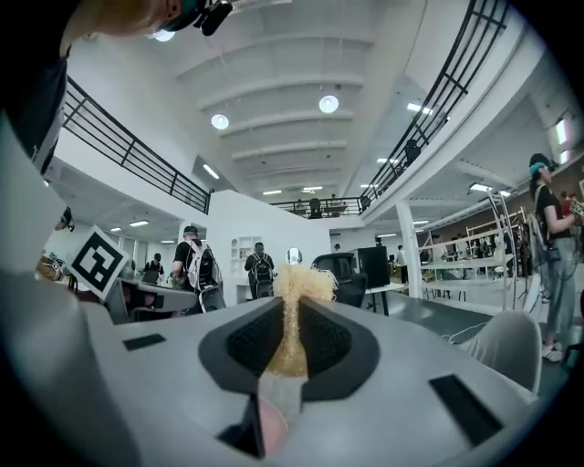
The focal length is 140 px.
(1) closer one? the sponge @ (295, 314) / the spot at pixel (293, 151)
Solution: sponge @ (295, 314)
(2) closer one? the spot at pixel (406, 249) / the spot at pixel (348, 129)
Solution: spot at pixel (406, 249)
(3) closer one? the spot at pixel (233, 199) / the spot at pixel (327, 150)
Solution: spot at pixel (233, 199)
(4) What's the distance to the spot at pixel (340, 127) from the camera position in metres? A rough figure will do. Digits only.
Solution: 4.6
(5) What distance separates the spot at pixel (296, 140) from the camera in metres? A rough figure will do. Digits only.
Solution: 5.2
